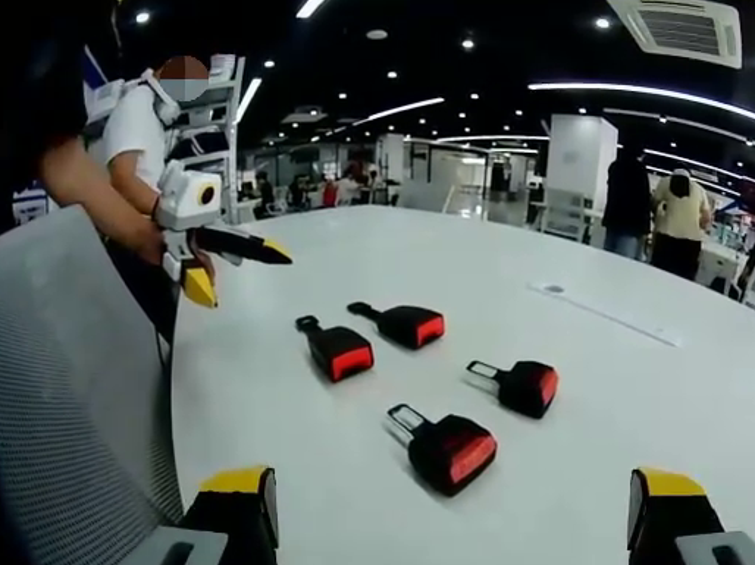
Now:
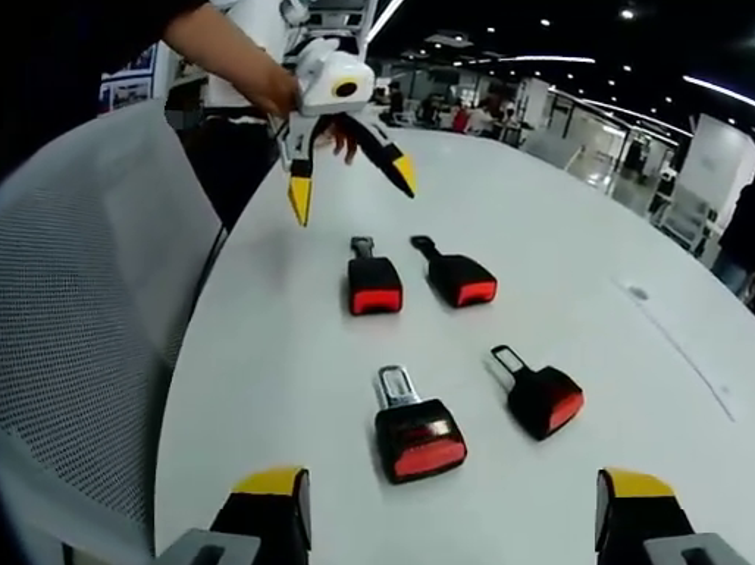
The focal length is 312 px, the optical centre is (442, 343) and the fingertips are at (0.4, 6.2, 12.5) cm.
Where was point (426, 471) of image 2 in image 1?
[473, 470]
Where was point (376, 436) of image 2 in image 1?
[413, 466]
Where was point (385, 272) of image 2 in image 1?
[347, 336]
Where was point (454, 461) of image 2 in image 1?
[491, 452]
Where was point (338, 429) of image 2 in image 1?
[376, 473]
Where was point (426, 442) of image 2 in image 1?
[464, 444]
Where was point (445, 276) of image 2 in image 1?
[397, 326]
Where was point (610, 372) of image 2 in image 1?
[563, 352]
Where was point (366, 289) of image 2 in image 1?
[340, 354]
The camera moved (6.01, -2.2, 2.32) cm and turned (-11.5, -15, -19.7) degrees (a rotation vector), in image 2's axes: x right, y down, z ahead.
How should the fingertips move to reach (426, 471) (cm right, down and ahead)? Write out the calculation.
Same point in image 1: (473, 470)
Lens distortion: small
Corrected for the turn = (473, 470) rotated by (11.5, 15, 19.7) degrees = (519, 423)
Disparity in x = 519 - 426 = 93 px
Pixels from centre = 519 - 442 = 77 px
Depth = (focal length · move right - pixels from centre · move ahead) / disparity = (312 · 6.01 - 77 · 2.32) / 93 = (1875.12 - 178.64) / 93 = 1696.48 / 93 = 18.2 cm
Right of the camera ≈ -1.0 cm
Down from the camera ≈ 8.0 cm
Offset = (right, down, depth) - fingertips = (-1.0, 8.0, 18.2) - (0.4, 6.2, 12.5) = (-1.4, 1.8, 5.7) cm
Between the fingers? no
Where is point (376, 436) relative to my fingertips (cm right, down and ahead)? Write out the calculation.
Same point in image 1: (413, 466)
Lens distortion: small
Corrected for the turn = (413, 466) rotated by (11.5, 15, 19.7) degrees = (466, 396)
Disparity in x = 466 - 376 = 90 px
Pixels from centre = 466 - 442 = 24 px
Depth = (focal length · move right - pixels from centre · move ahead) / disparity = (312 · 6.01 - 24 · 2.32) / 90 = (1875.12 - 55.68) / 90 = 1819.44 / 90 = 20.2 cm
Right of the camera ≈ -4.5 cm
Down from the camera ≈ 6.3 cm
Offset = (right, down, depth) - fingertips = (-4.5, 6.3, 20.2) - (0.4, 6.2, 12.5) = (-4.9, 0.1, 7.7) cm
Between the fingers? no
